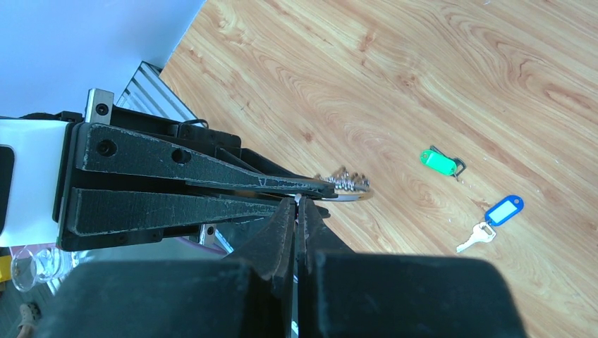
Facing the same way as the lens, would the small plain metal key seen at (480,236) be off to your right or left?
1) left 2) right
2)
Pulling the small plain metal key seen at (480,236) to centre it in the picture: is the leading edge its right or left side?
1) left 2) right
1)
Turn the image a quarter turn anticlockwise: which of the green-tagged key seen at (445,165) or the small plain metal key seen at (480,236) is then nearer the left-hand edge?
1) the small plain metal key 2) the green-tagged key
2)
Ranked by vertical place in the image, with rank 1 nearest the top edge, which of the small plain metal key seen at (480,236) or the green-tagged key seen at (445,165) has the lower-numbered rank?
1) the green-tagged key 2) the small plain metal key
1)
